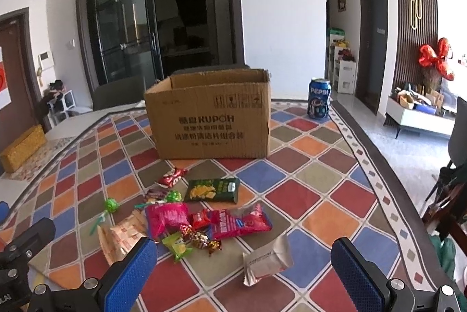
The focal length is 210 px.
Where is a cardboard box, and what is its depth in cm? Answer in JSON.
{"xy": [213, 114], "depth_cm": 35.4}
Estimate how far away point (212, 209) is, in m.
0.314
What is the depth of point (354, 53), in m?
2.771
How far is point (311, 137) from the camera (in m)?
0.473
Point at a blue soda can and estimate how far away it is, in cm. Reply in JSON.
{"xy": [320, 88], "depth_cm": 49.9}
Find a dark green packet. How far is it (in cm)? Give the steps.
Location: (211, 190)
Edges: (187, 189), (238, 190)
Apparent span = √((238 - 187)² + (190 - 189)²) = 51 px
Actual span ≈ 8.5 cm
Depth = focal length × actual span / apparent span = 210 × 8.5 / 51 = 35.0 cm
